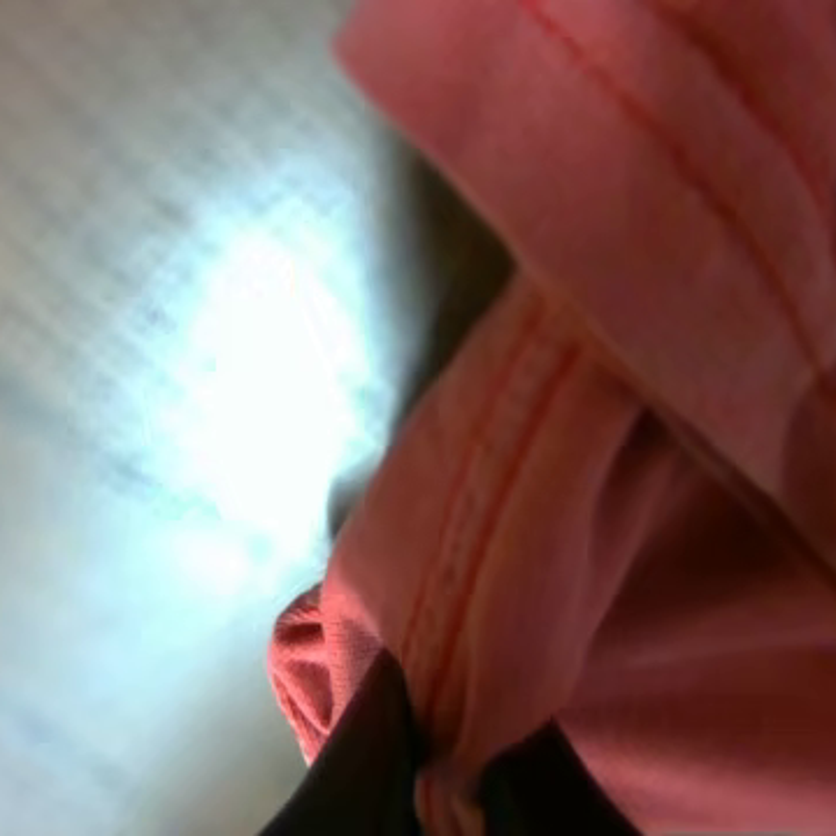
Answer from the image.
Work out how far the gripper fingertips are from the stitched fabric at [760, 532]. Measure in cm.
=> 5.0 cm
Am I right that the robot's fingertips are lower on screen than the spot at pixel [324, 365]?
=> yes
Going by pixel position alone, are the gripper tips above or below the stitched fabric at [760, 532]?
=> below
